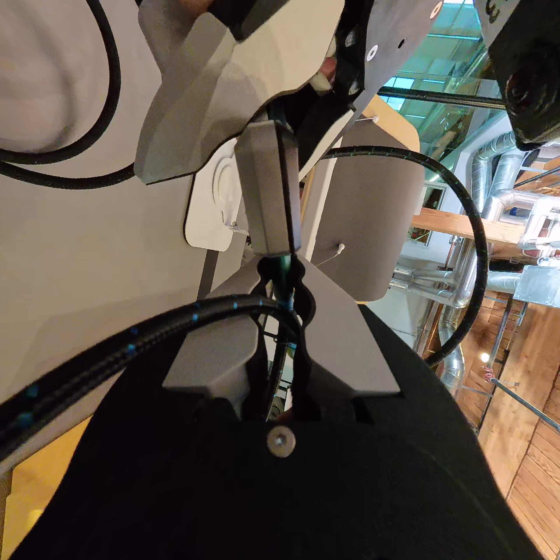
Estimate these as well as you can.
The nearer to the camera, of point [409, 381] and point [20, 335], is point [409, 381].
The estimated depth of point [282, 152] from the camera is seven centimetres.
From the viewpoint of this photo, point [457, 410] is six centimetres away.
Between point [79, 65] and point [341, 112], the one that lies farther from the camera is point [79, 65].
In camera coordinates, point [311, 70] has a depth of nine centimetres.
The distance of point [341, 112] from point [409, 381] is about fourteen centimetres.
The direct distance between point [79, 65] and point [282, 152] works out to twenty-one centimetres.
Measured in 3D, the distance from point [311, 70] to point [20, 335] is twenty-six centimetres.
